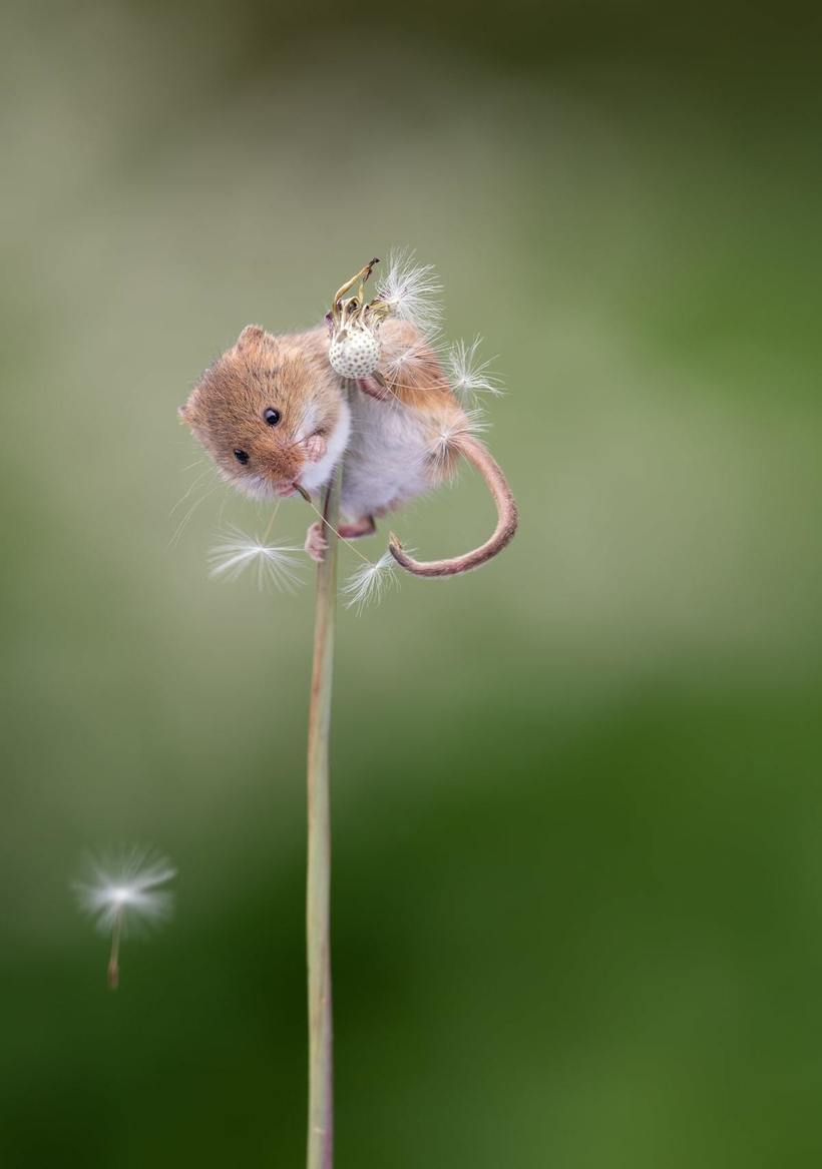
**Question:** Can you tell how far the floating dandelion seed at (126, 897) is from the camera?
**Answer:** Approximately 22.8 centimeters.

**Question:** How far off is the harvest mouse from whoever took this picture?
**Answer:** Approximately 20.0 centimeters.

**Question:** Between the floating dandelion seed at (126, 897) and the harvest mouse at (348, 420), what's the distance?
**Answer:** Approximately 7.4 centimeters.

